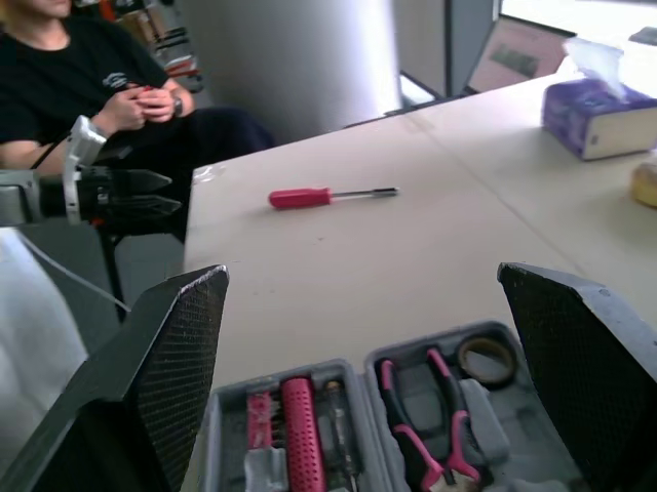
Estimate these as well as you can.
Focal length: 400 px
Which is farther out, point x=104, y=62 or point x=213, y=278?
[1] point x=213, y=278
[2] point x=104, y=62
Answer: [2]
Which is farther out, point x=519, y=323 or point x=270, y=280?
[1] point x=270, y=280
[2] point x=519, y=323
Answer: [1]
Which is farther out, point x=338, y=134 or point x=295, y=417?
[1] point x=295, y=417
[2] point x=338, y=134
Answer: [2]
